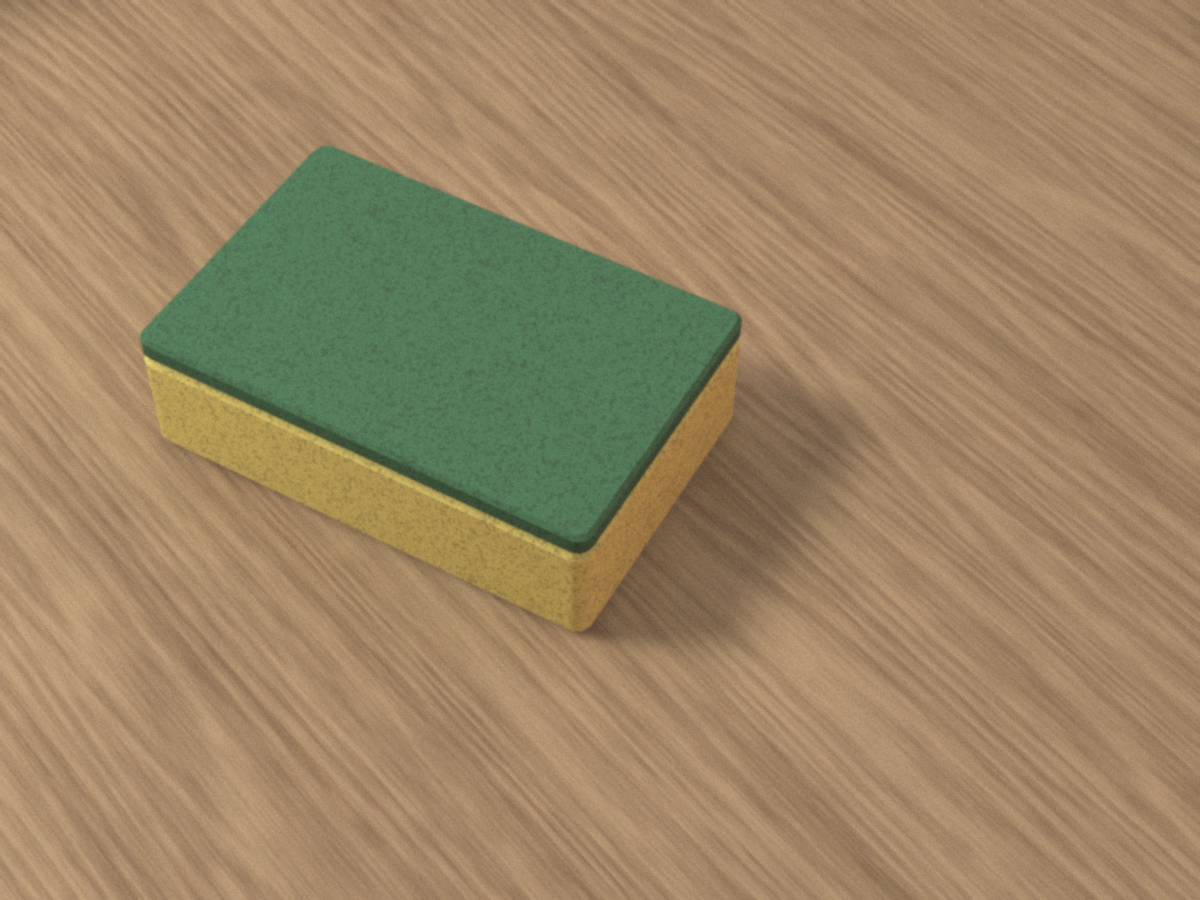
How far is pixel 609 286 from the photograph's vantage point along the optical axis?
0.466 metres

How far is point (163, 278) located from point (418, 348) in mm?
94

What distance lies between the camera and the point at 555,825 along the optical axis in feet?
1.375

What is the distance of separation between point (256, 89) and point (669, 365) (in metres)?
0.172

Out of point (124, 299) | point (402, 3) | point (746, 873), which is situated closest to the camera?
point (746, 873)

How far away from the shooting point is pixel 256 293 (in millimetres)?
463

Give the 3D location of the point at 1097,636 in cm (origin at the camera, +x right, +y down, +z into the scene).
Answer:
(10.9, 4.1, 45.1)

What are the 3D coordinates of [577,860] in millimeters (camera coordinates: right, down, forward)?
(-5, 82, 414)

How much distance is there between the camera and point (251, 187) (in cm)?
53.5

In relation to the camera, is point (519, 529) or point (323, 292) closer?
point (519, 529)

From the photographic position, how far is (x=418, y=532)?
45.1 centimetres

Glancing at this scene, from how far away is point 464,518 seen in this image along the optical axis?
43.7 cm

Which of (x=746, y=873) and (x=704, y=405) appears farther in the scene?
(x=704, y=405)

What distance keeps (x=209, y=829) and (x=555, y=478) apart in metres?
0.100

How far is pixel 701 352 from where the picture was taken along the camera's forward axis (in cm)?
45.4

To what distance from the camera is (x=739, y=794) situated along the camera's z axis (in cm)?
42.4

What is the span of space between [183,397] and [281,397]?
0.030m
